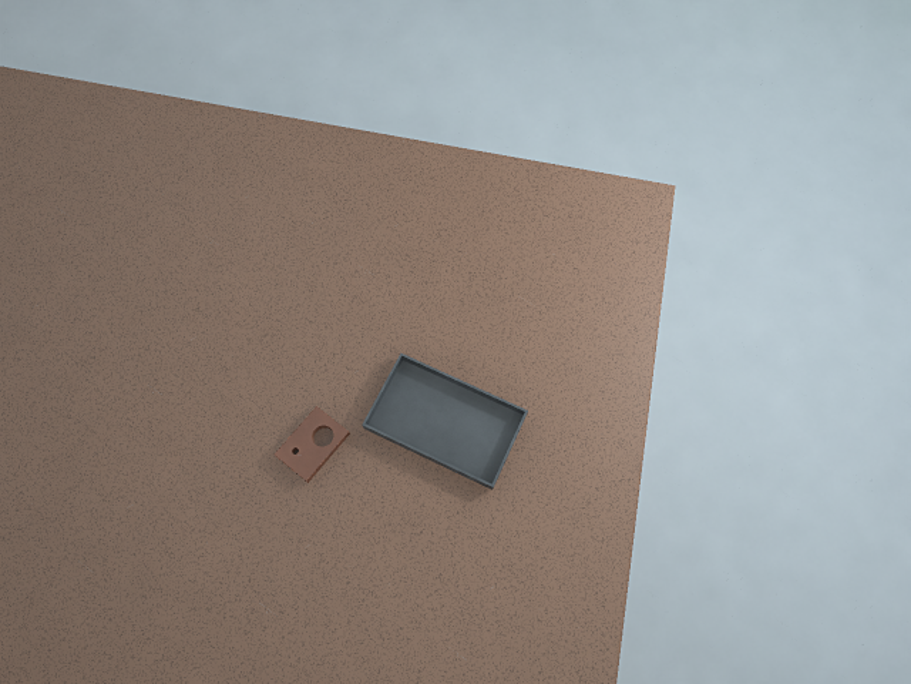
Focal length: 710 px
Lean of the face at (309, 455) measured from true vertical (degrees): 90
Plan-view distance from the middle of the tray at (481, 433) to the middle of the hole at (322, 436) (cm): 11.9
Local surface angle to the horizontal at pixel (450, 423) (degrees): 0
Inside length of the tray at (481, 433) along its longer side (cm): 13.4
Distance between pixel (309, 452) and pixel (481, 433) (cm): 16.6
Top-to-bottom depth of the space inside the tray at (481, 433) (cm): 1.3
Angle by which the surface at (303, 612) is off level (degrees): 0
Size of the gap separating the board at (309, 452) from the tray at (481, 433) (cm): 1.4
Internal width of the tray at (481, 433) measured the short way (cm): 7.7
